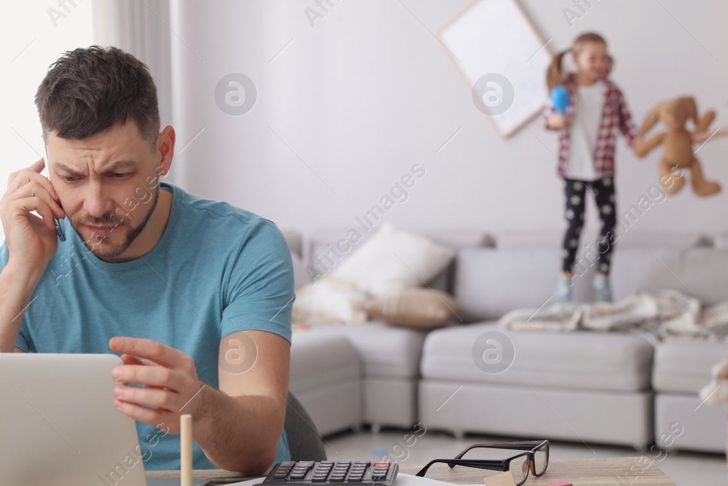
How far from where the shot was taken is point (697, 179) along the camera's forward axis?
370 cm

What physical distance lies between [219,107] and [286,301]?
12.3 feet

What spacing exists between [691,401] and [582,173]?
3.52ft

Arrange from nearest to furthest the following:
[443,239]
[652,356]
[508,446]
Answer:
[508,446], [652,356], [443,239]

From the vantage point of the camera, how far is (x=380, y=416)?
3.60 metres

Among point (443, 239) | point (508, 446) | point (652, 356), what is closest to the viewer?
point (508, 446)

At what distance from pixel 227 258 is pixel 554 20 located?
127 inches

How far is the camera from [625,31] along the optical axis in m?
4.04

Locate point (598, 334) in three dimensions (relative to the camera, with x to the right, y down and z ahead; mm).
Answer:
(887, 343, 3390)

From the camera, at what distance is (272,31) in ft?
15.6

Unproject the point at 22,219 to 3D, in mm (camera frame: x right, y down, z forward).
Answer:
(-497, -34, 1306)

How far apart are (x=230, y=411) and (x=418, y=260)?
2.96m

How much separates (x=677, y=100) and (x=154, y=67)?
261 centimetres

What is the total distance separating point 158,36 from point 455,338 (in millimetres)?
2370

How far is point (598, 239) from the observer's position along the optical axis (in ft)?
12.4

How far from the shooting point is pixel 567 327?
347 cm

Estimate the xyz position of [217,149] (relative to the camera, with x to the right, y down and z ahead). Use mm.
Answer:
(-810, -516, 4960)

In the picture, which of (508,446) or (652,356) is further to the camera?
(652,356)

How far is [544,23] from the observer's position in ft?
13.8

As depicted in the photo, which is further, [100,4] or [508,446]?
[100,4]

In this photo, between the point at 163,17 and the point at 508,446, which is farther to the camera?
the point at 163,17

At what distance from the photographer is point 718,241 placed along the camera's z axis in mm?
3794

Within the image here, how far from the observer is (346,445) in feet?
11.2
